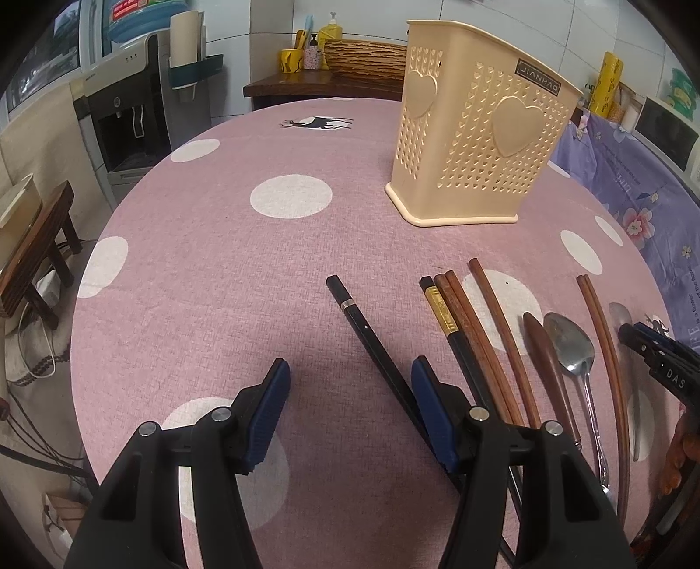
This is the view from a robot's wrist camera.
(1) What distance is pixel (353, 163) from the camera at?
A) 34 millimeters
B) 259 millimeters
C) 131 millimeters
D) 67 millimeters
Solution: B) 259 millimeters
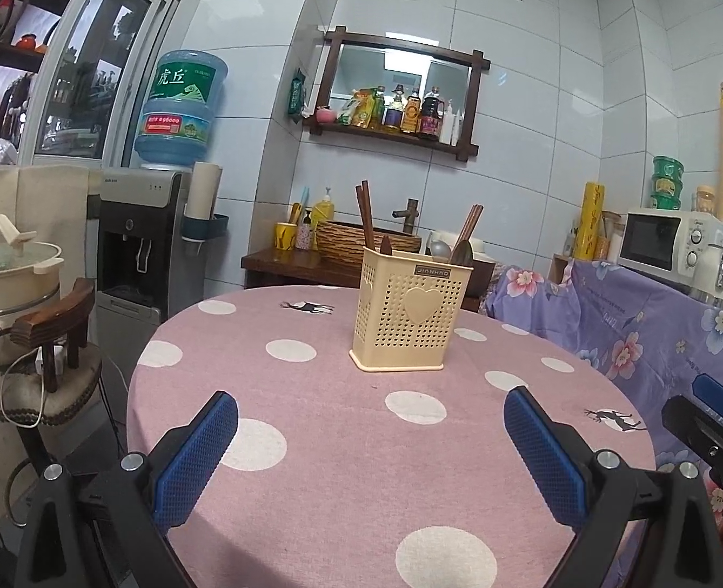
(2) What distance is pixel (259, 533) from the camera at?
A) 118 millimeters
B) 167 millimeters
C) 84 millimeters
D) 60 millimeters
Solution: B) 167 millimeters
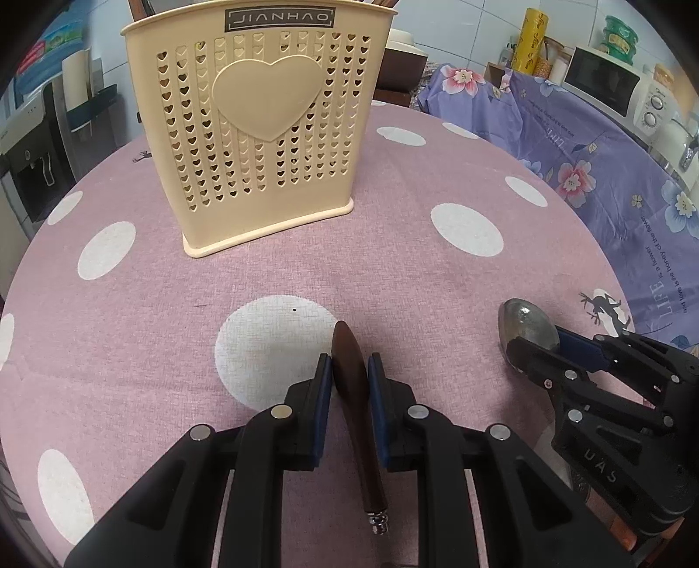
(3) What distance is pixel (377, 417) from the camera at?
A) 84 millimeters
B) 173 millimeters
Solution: A) 84 millimeters
